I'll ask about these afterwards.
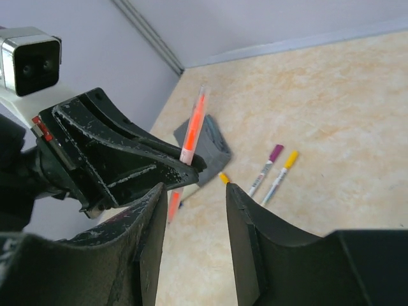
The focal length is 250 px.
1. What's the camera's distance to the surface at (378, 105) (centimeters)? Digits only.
44.6
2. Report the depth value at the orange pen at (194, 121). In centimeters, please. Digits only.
18.0
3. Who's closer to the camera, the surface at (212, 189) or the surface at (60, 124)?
surface at (60, 124)
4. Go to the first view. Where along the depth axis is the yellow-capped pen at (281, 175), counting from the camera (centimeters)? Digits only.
47.6
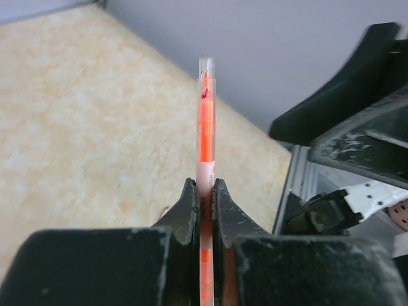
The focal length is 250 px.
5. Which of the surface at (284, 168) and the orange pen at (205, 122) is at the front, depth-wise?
orange pen at (205, 122)
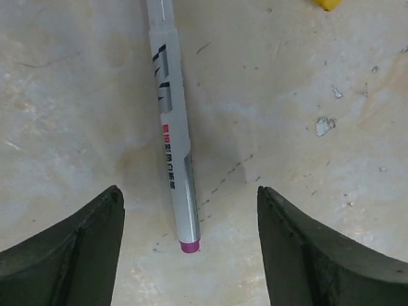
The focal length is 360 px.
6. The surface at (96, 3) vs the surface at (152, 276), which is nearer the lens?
surface at (96, 3)
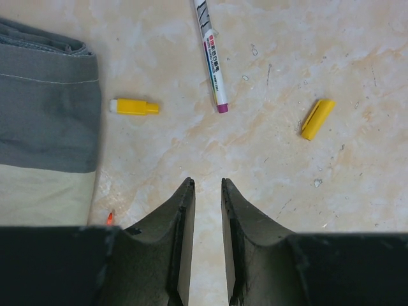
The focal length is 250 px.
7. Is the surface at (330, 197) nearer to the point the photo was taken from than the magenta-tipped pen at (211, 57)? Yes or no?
no
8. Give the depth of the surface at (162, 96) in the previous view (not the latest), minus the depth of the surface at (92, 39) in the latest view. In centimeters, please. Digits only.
-7.3
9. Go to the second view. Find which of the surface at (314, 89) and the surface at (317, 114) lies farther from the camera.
surface at (314, 89)
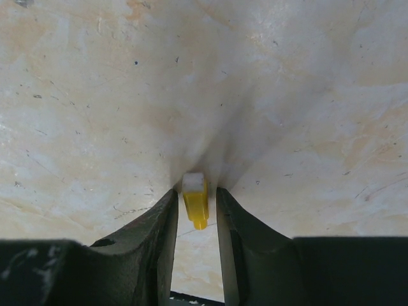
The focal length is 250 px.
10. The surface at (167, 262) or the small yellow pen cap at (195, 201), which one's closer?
surface at (167, 262)
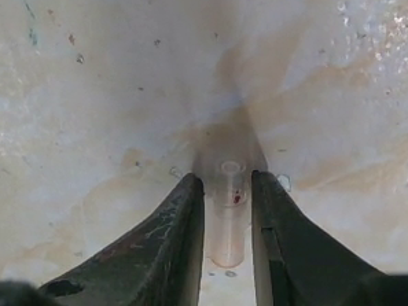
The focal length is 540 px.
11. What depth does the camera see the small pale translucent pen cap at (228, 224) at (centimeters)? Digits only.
16.1
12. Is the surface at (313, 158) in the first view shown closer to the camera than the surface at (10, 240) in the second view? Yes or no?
no
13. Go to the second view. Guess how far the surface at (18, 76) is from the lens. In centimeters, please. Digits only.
45.4
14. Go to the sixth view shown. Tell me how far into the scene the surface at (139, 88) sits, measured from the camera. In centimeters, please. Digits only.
13.5
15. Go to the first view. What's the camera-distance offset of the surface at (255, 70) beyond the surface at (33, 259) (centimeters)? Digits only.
66.4
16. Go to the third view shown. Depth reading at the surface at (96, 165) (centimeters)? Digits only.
15.1
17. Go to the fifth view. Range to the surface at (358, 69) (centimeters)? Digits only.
10.3
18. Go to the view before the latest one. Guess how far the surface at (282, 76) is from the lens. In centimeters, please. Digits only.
10.4
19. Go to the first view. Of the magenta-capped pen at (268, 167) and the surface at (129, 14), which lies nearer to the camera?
magenta-capped pen at (268, 167)
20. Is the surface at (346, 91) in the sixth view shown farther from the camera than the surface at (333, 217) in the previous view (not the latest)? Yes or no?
no
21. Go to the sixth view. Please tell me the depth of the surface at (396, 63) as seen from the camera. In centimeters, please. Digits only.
13.0
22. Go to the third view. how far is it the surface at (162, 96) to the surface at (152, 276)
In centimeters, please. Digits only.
9.9
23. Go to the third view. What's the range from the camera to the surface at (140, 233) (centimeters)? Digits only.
17.1
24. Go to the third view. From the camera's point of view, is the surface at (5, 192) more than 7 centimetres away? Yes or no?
yes
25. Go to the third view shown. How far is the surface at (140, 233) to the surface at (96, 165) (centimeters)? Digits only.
4.1
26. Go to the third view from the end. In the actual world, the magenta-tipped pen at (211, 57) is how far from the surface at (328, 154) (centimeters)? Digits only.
14.9
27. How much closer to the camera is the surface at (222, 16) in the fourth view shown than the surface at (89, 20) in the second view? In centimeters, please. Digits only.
42.6
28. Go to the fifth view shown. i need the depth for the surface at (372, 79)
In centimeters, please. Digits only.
10.6
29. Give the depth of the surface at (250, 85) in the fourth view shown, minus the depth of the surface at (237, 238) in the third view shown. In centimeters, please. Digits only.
5.0
